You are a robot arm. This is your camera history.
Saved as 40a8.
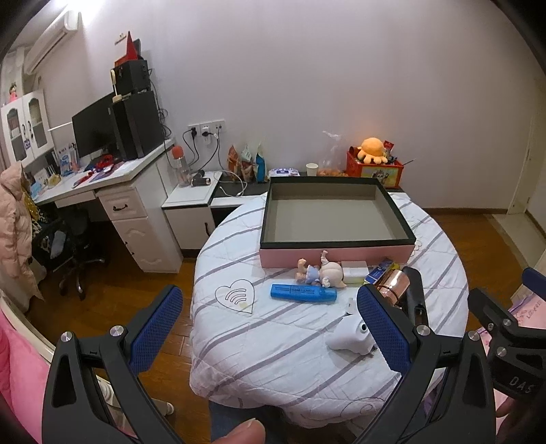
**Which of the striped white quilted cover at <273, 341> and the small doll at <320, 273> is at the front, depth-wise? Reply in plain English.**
Of the striped white quilted cover at <273, 341> and the small doll at <320, 273>, the lower depth value goes to the striped white quilted cover.

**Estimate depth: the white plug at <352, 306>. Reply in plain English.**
The depth at the white plug at <352, 306> is 29.1 cm.

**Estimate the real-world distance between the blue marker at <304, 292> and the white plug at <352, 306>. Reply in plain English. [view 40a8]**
Going straight from the blue marker at <304, 292> to the white plug at <352, 306> covers 7.9 cm.

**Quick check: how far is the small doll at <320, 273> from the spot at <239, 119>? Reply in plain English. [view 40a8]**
Straight-line distance, the small doll at <320, 273> to the spot at <239, 119>: 115.4 cm.

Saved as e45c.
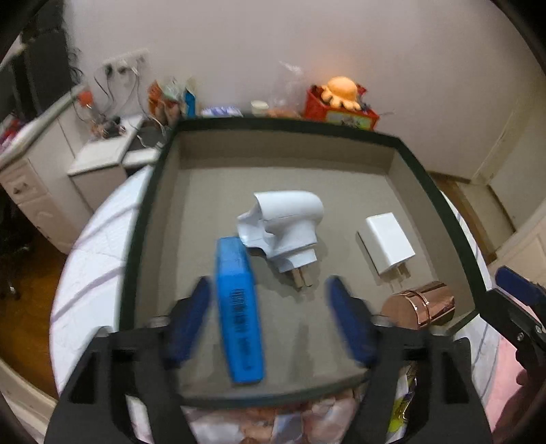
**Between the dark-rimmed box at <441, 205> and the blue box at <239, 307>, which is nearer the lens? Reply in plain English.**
In the comparison between the blue box at <239, 307> and the dark-rimmed box at <441, 205>, the closer to the camera is the blue box.

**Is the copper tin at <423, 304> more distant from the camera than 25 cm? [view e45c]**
nope

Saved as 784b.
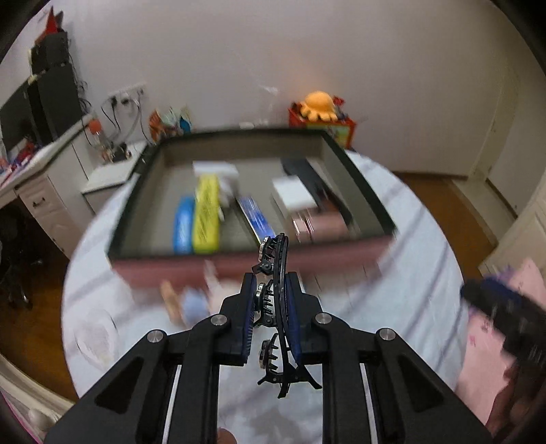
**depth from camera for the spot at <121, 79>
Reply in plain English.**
The distance between the lens and the spot at <121, 79> is 71.0 cm.

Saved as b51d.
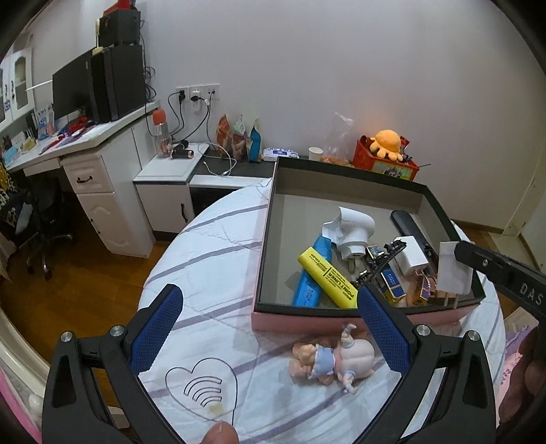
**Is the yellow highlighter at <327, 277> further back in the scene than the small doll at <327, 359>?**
yep

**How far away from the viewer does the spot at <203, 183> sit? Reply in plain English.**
Relative to the camera, the spot at <203, 183> sits at a depth of 90.2 cm.

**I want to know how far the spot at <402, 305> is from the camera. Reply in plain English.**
The distance between the lens and the spot at <402, 305> is 19.9 cm.

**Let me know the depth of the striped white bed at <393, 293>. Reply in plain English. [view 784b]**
Measured from the camera, the striped white bed at <393, 293> is 19.1 cm away.

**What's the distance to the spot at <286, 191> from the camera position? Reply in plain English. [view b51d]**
In camera coordinates, the spot at <286, 191> has a depth of 33.3 cm.

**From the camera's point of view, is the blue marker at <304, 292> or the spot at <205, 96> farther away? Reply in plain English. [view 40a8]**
As for the spot at <205, 96> and the blue marker at <304, 292>, the farther away is the spot at <205, 96>.

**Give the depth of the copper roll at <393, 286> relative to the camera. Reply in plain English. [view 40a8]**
The distance from the camera to the copper roll at <393, 286> is 26.6 cm.

